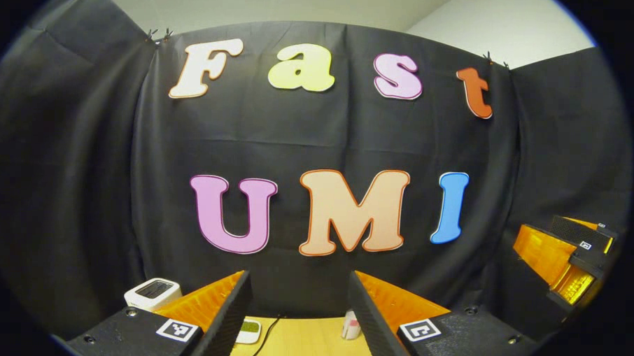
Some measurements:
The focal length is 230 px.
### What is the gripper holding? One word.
Nothing

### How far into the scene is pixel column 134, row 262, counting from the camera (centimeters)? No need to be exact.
The camera's distance to pixel column 134, row 262 comes out to 63 cm.

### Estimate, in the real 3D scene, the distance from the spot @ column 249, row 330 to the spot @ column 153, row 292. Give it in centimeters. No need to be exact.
The 3D distance between the spot @ column 249, row 330 and the spot @ column 153, row 292 comes to 34 cm.

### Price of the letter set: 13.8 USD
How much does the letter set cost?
The letter set costs 13.8 USD.

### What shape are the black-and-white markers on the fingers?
Square

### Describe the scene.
A gripper with two orange and black fingers faces a black curtain decorated with colorful cutout letters spelling "Fast UMI". Below the curtain is a yellowish surface with a few small, mostly white objects and a thin dark cable.

